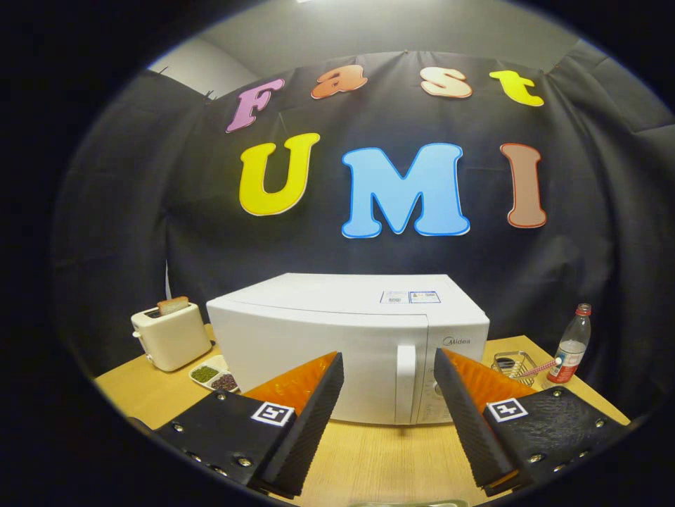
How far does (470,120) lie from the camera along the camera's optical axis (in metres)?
0.498

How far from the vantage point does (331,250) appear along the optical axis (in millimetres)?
624

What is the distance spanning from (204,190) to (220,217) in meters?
0.180

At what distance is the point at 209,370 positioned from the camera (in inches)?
16.13

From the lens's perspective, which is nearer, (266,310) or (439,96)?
(266,310)

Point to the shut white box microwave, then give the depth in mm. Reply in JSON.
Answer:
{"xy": [346, 339], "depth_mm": 239}

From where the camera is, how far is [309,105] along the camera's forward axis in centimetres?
66.7

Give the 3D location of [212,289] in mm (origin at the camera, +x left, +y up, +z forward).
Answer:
(473, -140, 761)

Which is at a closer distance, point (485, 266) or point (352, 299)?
point (352, 299)

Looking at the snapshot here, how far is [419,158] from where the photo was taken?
0.538 meters

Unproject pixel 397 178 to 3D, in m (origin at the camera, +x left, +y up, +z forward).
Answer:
(-0.148, 0.226, 0.557)

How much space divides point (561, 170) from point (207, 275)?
1281 mm

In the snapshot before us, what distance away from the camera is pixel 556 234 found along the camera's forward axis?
0.438 m

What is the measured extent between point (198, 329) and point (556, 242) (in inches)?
41.05

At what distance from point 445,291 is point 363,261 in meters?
0.296

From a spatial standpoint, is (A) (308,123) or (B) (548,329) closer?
(B) (548,329)

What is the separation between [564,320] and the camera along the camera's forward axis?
42.5cm

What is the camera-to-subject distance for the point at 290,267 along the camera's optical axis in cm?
66.5
